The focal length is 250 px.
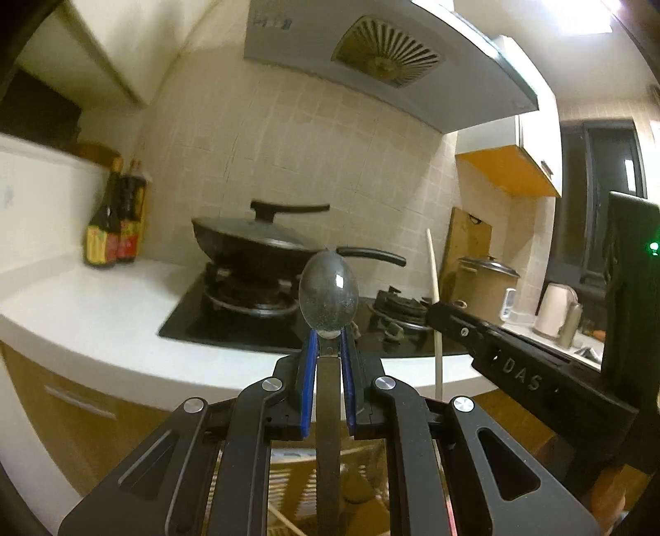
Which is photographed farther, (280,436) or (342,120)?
(342,120)

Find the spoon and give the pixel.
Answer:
(328,299)

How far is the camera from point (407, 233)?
3.225 feet

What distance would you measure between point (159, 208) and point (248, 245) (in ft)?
1.67

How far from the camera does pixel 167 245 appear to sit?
2.302 feet

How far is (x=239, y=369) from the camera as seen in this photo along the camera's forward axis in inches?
11.12

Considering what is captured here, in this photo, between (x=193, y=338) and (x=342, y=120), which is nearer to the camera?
(x=193, y=338)

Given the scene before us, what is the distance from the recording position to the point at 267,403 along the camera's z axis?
0.226ft

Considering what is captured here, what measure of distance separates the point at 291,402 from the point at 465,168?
4.218 ft

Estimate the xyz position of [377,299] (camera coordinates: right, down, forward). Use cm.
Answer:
(12.8, 6.9, 67.1)

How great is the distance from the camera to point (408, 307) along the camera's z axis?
0.67 metres

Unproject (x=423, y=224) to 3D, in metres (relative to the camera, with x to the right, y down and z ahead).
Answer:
(0.390, -0.204, 1.000)

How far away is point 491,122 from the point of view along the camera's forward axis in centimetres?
77.9

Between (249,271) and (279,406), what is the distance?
427 mm

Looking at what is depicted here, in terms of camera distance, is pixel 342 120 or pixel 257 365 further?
pixel 342 120

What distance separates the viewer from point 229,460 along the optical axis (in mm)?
44

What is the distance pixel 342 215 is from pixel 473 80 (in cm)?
67.5

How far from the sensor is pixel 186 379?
229 mm
